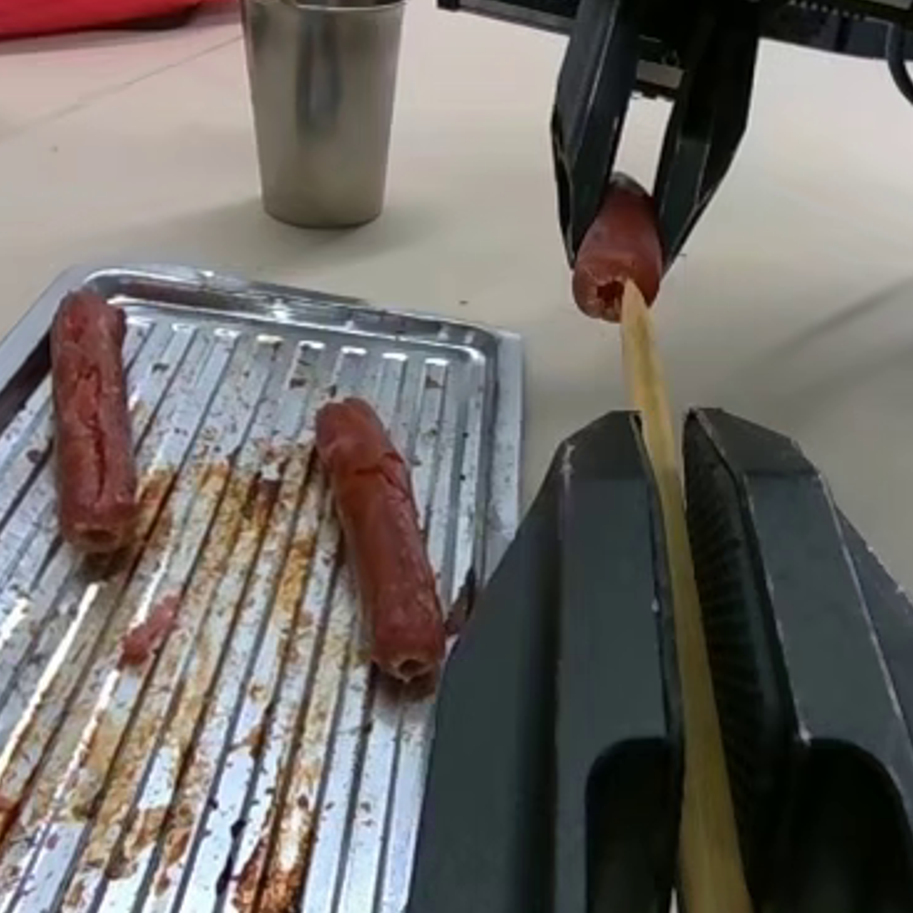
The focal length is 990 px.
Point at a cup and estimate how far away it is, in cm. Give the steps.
Location: (322, 50)
Opposite edges: (252, 98), (394, 98)
Apparent size = 394 − 252 = 142 px
Actual size ≈ 5.3 cm
Depth = focal length × actual size / apparent size = 990 × 5.3 / 142 = 37.0 cm
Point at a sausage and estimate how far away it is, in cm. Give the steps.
Location: (371, 481)
Opposite edges: (348, 547), (418, 528)
Apparent size = √((418 − 348)² + (547 − 528)²) = 73 px
Actual size ≈ 1.6 cm
Depth = focal length × actual size / apparent size = 990 × 1.6 / 73 = 21.7 cm
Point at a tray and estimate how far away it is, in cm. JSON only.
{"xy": [200, 809], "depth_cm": 18.2}
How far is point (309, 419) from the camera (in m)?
0.28
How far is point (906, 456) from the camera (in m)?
0.31
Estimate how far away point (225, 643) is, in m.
0.21
